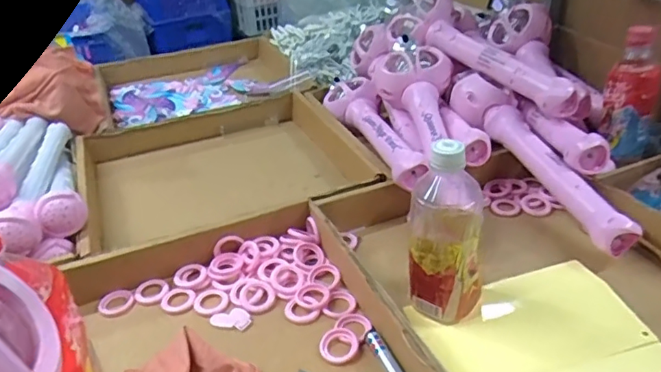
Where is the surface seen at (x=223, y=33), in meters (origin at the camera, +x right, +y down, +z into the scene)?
(-0.448, -0.637, 2.254)

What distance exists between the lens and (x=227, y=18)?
7.318 feet

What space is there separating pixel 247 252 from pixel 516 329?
306mm

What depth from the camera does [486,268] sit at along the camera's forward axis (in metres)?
0.607

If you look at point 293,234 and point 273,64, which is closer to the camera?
point 293,234

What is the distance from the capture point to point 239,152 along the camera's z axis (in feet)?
2.878

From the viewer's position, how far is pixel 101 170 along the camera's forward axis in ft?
2.803

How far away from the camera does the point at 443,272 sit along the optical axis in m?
0.512

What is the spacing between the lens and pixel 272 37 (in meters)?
1.227

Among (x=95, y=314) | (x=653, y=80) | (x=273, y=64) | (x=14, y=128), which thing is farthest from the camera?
(x=273, y=64)

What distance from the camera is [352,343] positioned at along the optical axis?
528mm

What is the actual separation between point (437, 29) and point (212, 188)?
1.354 ft

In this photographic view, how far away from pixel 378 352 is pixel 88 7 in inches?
53.56

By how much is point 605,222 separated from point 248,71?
82.9cm

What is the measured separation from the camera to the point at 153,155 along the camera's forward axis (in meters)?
0.882

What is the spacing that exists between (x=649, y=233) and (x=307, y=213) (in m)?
0.393

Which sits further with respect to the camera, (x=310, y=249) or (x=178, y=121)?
(x=178, y=121)

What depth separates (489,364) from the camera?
1.629ft

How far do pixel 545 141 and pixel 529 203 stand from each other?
0.085m

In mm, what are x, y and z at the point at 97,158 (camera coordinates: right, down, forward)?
(-377, -44, 874)

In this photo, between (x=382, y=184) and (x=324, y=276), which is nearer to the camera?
(x=324, y=276)

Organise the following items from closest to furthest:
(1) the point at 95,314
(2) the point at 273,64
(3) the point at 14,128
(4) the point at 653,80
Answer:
1. (1) the point at 95,314
2. (4) the point at 653,80
3. (3) the point at 14,128
4. (2) the point at 273,64

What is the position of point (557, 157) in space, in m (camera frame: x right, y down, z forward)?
(0.285, -0.036, 0.678)
